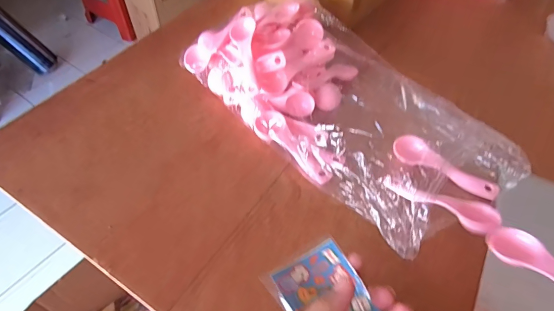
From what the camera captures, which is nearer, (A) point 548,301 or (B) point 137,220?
(A) point 548,301

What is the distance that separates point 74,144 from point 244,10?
0.280 meters

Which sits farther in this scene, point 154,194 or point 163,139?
point 163,139

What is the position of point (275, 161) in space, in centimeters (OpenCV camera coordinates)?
(-0.1, 0.7, 41.4)

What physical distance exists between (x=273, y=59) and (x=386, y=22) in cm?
27.0

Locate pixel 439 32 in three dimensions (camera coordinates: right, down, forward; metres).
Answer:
(0.266, -0.202, 0.601)

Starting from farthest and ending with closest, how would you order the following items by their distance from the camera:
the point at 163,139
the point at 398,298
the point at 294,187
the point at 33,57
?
the point at 33,57 > the point at 163,139 > the point at 294,187 > the point at 398,298

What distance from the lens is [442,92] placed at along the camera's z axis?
0.498m

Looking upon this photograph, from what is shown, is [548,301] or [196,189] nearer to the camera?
[548,301]

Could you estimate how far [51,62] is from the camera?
7.635 feet

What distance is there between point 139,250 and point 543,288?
35.6 cm

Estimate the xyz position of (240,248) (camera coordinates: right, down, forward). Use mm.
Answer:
(-34, 89, 349)

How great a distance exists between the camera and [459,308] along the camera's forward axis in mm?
308

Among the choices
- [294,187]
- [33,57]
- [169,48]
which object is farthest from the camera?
[33,57]

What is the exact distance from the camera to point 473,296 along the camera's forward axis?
0.315m

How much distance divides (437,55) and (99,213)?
0.518 meters

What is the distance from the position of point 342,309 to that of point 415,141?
23.5cm

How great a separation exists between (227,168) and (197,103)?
0.121 meters

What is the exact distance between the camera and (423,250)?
1.129ft

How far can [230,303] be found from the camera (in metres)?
0.315

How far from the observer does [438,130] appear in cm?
43.1

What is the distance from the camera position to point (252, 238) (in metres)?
0.356

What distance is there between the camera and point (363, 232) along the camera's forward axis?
0.360 metres
